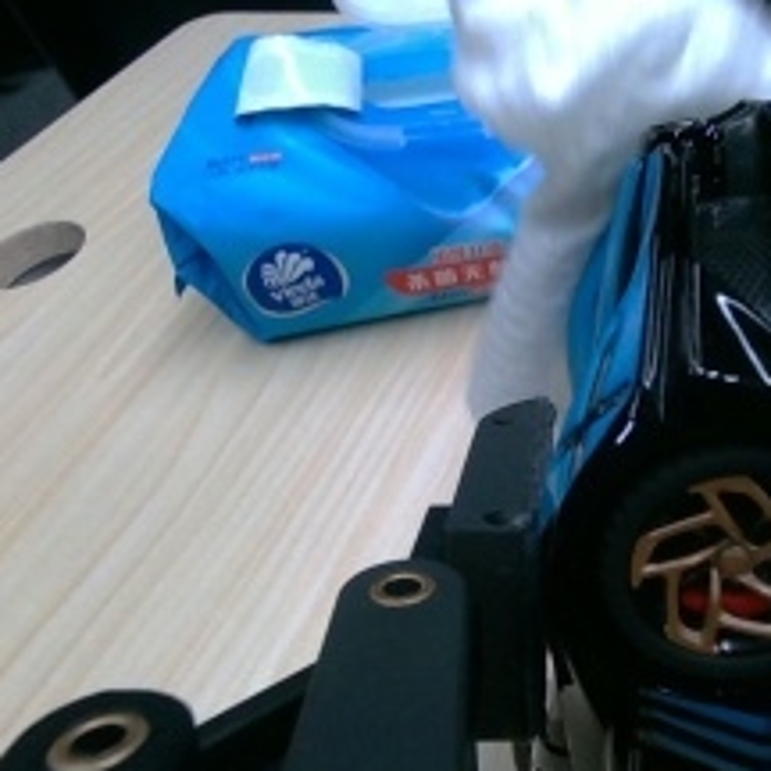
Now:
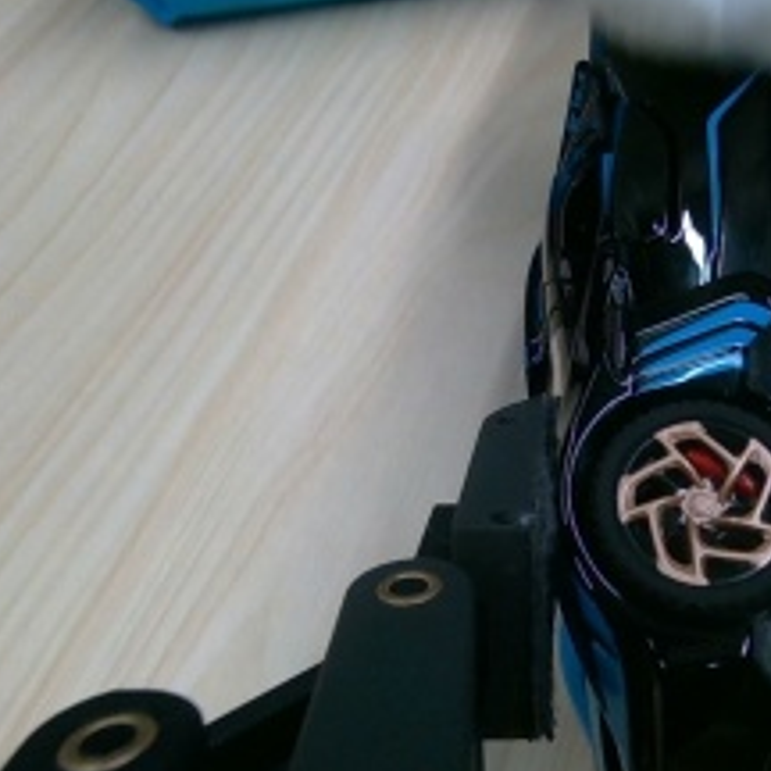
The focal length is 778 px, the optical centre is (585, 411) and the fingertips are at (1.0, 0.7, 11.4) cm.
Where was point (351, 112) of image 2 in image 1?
[398, 407]
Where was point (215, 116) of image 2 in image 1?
[297, 412]
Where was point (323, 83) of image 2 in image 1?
[376, 384]
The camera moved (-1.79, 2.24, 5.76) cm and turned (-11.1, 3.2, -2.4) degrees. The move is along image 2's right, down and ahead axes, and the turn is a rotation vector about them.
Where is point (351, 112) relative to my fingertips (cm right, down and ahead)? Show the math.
In image 1: (398, 407)
Lens distortion: small
With the camera's turn undone = (398, 407) rotated by (11.1, -3.2, 2.4) degrees = (350, 244)
Disparity in y = 244 - 112 = 132 px
Pixels from centre = 244 - 411 = -167 px
Depth = (focal length · move down - pixels from centre · move ahead) / disparity = (778 · 2.24 - (-167) · 5.76) / 132 = (1742.72 - (-961.92)) / 132 = 2704.64 / 132 = 20.5 cm
Right of the camera = (x - centre x) · depth / focal length = (351 - 585) · 20.5 / 778 = -6.2 cm
Down from the camera = (y - centre y) · depth / focal length = (112 - 411) · 20.5 / 778 = -7.9 cm
Offset = (right, down, depth) - fingertips = (-6.2, -7.9, 20.5) - (1.0, 0.7, 11.4) = (-7.2, -8.6, 9.1) cm
Between the fingers? no
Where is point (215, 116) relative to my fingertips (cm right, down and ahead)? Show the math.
In image 1: (297, 412)
Lens distortion: small
With the camera's turn undone = (297, 412) rotated by (11.1, -3.2, 2.4) degrees = (243, 244)
Disparity in y = 244 - 116 = 128 px
Pixels from centre = 244 - 411 = -167 px
Depth = (focal length · move down - pixels from centre · move ahead) / disparity = (778 · 2.24 - (-167) · 5.76) / 128 = (1742.72 - (-961.92)) / 128 = 2704.64 / 128 = 21.1 cm
Right of the camera = (x - centre x) · depth / focal length = (215 - 585) · 21.1 / 778 = -10.0 cm
Down from the camera = (y - centre y) · depth / focal length = (116 - 411) · 21.1 / 778 = -8.0 cm
Offset = (right, down, depth) - fingertips = (-10.0, -8.0, 21.1) - (1.0, 0.7, 11.4) = (-11.0, -8.7, 9.7) cm
Between the fingers? no
